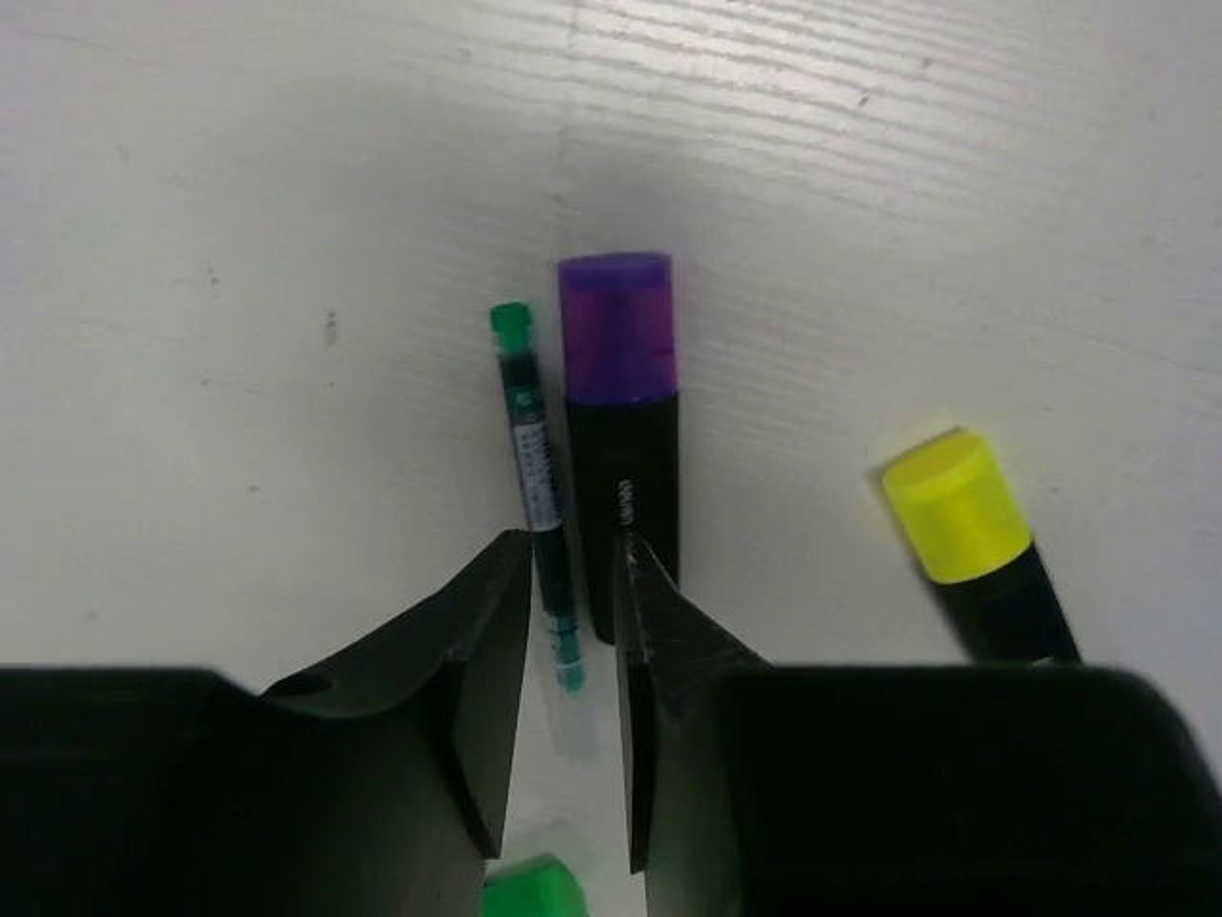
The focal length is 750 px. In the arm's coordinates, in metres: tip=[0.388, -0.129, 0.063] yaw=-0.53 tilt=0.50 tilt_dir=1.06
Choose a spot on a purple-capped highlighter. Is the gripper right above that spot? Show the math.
Purple-capped highlighter: at (621, 383)
Spot straight below the gripper: (578, 471)
Offset right in the picture ≈ 0.010 m
Offset up in the picture ≈ 0.024 m
Picture right, in the arm's axes = (cos(yaw), sin(yaw)) = (cos(-0.53), sin(-0.53)) = (0.863, -0.506)
Picture up, in the arm's axes = (-sin(yaw), cos(yaw)) = (0.506, 0.863)
Move = offset right * picture right + offset up * picture up = 0.010 * (0.863, -0.506) + 0.024 * (0.506, 0.863) = (0.021, 0.016) m
New position = tip + move = (0.388, -0.129) + (0.021, 0.016) = (0.409, -0.113) m
Length of the move = sqrt(0.021^2 + 0.016^2) = 0.026 m
Lined up (within 0.02 m)? 0.026 >= 0.02, so no
